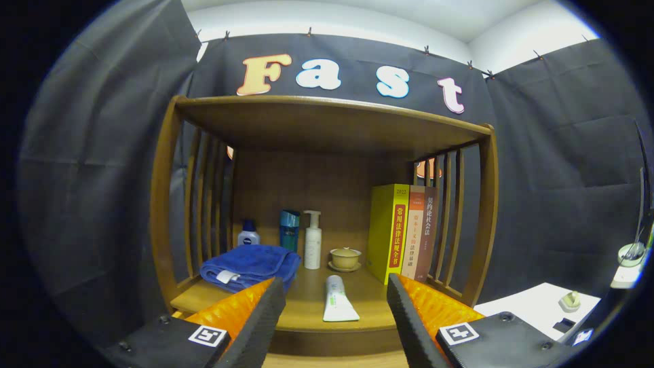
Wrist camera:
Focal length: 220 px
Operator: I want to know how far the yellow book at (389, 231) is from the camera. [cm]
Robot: 47.1cm.
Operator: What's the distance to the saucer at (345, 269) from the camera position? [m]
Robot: 0.535m.
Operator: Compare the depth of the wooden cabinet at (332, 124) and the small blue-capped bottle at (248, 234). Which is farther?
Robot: The small blue-capped bottle.
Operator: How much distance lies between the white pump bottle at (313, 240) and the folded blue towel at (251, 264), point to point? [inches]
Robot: 8.1in.
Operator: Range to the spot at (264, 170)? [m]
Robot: 0.616m.
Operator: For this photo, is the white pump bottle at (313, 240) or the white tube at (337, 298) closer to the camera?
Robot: The white tube.
